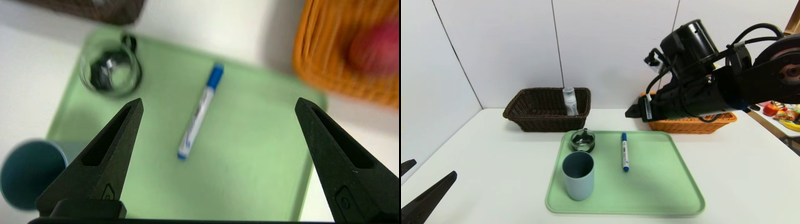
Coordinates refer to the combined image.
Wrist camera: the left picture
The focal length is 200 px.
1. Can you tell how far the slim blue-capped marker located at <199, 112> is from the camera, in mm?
roughly 296 mm
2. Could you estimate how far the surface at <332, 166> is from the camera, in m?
roughly 0.089 m
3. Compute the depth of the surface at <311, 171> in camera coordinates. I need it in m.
roughly 0.288 m
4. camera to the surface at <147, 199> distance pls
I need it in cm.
roughly 29.2 cm
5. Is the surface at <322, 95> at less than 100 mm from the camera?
no
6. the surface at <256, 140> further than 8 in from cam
yes
